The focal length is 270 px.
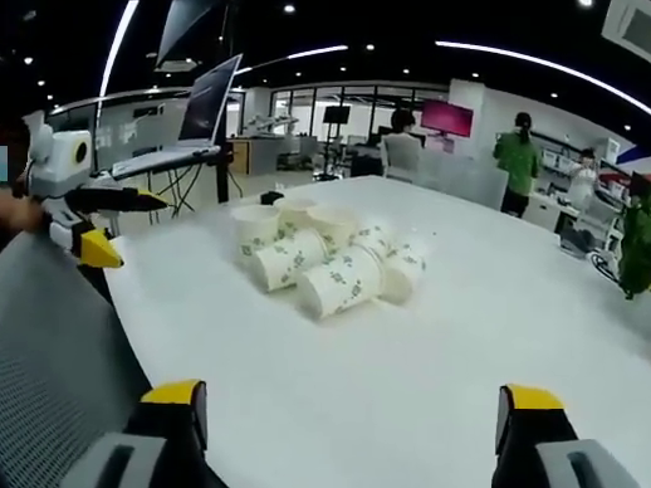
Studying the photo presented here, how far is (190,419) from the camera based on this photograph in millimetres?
66

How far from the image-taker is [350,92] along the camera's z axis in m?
5.024

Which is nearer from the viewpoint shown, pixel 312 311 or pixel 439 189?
pixel 312 311

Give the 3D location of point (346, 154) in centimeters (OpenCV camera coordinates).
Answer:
(37.3, -172.4, 487.0)

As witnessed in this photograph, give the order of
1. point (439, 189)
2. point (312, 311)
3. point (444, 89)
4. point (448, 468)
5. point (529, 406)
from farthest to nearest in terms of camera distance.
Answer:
point (444, 89)
point (439, 189)
point (312, 311)
point (448, 468)
point (529, 406)

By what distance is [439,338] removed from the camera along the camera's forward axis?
273 mm

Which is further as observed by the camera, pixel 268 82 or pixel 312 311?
pixel 268 82

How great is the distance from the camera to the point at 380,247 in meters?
0.331

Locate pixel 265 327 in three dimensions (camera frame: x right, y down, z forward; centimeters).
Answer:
(-6.7, 9.1, 27.8)

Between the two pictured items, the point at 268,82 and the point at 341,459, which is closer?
the point at 341,459

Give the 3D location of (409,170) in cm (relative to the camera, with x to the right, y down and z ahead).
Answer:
(72.4, -65.6, 219.5)

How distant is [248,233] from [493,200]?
1016 millimetres

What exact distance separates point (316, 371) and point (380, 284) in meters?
0.130

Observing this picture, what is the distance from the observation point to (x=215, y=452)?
139 millimetres

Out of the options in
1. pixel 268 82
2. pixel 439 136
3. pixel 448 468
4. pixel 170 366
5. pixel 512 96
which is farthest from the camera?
pixel 268 82

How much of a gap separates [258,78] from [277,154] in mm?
2187

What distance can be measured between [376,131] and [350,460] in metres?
5.609

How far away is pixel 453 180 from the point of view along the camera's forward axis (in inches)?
41.56

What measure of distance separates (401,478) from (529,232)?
949 millimetres

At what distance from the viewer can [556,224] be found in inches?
74.84

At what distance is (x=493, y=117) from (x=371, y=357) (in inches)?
197.58

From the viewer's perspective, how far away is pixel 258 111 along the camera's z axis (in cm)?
534.8

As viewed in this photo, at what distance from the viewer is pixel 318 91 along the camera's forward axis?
5.154 m
